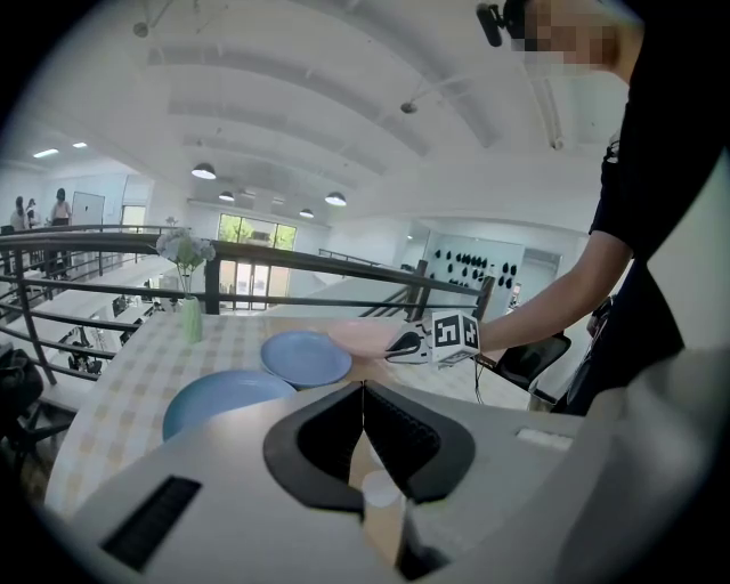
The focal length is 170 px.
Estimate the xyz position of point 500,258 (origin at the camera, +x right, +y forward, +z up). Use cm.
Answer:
(308.5, 331.3, 80.0)

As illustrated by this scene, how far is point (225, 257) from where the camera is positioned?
0.575 m

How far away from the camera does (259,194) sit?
448.3cm

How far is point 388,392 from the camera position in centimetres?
8.3

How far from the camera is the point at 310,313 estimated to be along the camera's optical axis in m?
0.943

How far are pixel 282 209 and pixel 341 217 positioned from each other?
2.029 m

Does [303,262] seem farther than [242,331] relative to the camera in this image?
Yes

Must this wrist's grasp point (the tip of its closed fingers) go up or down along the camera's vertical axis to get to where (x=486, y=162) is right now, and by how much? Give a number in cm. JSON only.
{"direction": "up", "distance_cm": 234.9}

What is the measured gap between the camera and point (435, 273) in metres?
4.614

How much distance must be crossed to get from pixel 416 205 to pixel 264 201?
4638mm

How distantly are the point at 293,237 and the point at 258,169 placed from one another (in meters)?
2.421

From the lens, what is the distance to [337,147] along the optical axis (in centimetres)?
305.9

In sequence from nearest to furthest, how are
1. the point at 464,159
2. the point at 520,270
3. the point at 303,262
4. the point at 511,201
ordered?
the point at 303,262 < the point at 511,201 < the point at 464,159 < the point at 520,270

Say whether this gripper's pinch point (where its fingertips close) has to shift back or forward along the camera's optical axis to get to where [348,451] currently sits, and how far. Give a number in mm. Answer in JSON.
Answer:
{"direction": "back", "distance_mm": 28}

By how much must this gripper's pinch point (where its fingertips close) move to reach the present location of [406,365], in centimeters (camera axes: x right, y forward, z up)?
(13.2, 43.6, -19.0)

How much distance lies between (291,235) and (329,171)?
252.6cm

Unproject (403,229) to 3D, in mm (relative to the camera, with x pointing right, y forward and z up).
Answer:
(921, 3963, 1533)

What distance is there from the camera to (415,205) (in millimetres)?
3514

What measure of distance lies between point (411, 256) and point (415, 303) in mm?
3703

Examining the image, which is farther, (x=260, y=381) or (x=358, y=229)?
(x=358, y=229)

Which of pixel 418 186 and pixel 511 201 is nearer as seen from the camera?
pixel 511 201

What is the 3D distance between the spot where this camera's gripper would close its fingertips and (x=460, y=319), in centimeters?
22.2

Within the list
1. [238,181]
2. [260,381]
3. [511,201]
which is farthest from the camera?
[238,181]

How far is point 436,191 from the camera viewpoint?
121.47 inches

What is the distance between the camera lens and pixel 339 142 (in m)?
2.888

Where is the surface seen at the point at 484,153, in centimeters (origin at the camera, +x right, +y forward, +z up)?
(211.2, 218.6, 248.5)

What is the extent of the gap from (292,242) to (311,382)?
598.5cm
